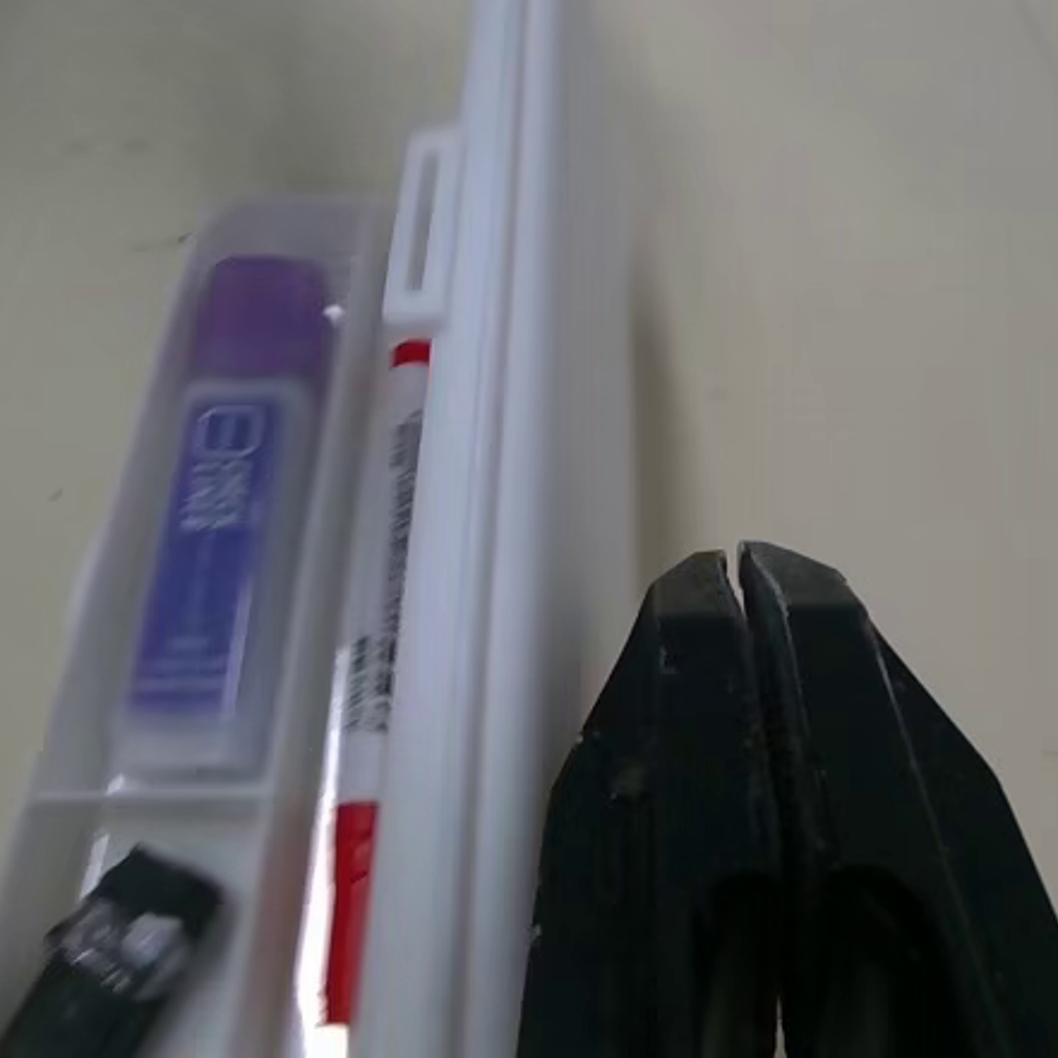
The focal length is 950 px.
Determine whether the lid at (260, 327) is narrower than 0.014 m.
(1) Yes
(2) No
2
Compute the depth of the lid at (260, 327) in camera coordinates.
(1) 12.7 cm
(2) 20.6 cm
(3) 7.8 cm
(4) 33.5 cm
2
